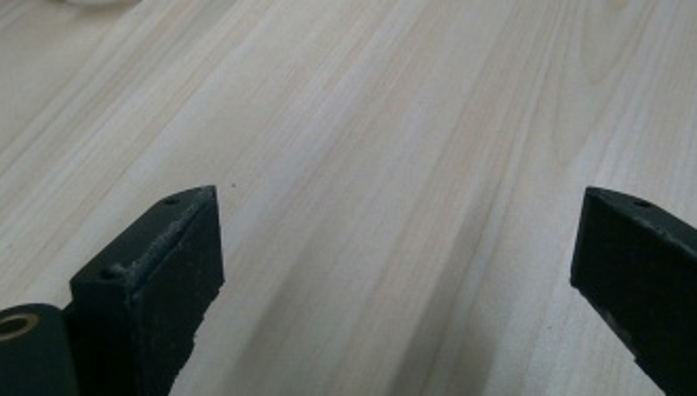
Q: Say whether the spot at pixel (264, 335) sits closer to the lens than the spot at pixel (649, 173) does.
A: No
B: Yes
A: B
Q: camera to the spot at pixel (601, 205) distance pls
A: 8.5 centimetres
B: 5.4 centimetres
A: A
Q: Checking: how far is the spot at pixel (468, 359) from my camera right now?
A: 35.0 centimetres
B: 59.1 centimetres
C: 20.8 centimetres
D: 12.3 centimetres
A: D
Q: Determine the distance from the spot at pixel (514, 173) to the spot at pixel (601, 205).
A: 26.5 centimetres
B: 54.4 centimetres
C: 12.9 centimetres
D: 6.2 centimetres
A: D
